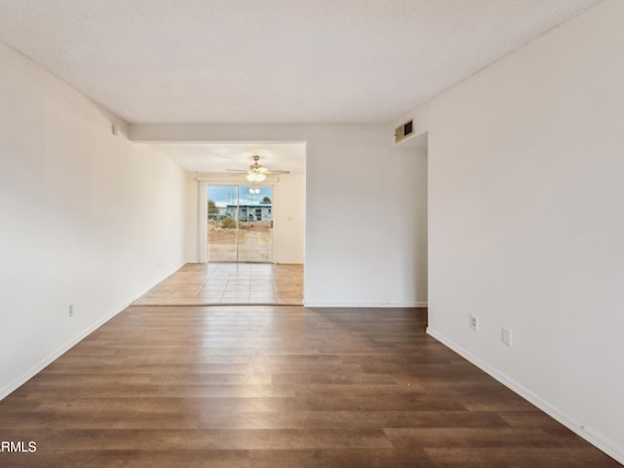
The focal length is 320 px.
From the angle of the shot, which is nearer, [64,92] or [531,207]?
[531,207]

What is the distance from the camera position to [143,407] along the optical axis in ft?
6.35

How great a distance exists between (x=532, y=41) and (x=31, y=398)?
13.0 ft

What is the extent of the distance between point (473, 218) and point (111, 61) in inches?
121

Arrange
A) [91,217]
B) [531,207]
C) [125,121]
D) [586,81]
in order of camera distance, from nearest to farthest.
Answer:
[586,81] < [531,207] < [91,217] < [125,121]

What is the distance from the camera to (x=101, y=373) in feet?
7.71

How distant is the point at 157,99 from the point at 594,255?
366 cm

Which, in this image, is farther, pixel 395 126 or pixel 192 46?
pixel 395 126

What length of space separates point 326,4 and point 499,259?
6.66 ft

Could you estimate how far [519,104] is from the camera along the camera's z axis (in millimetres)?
2172

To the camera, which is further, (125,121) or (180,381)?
(125,121)

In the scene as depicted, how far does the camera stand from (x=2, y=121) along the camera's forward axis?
2.03m

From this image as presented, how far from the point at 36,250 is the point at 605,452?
375 cm

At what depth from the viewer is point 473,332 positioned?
2.64 metres

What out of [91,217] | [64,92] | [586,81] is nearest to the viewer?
[586,81]

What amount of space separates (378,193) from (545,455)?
3.07 meters

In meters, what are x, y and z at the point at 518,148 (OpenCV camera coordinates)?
(1.40, -0.58, 2.18)

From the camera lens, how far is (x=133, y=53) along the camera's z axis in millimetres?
2229

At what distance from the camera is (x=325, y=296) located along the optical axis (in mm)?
4181

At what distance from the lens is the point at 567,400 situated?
184 cm

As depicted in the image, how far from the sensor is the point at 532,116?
2.06 meters

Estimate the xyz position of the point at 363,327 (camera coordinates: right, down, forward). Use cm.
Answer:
(56, 102, 346)

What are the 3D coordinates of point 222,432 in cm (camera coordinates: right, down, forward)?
(-49, 109, 173)
